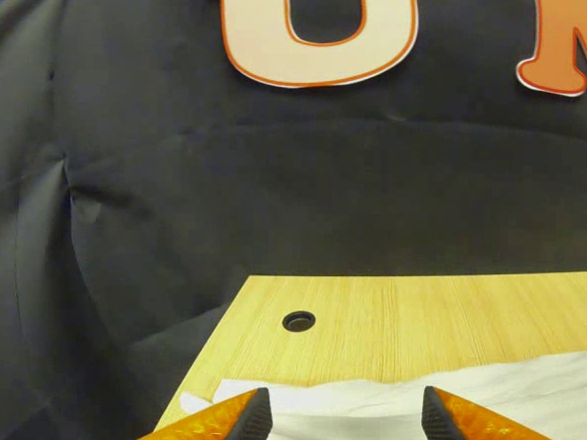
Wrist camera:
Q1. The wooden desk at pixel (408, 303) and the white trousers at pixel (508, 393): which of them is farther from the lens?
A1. wooden desk

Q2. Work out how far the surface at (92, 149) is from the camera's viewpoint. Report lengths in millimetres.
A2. 460

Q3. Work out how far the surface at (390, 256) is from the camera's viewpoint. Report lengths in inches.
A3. 21.3

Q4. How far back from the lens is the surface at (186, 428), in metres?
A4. 0.093

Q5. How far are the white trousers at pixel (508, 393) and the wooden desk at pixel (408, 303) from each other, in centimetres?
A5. 24.9

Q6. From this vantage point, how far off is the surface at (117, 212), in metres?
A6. 0.514

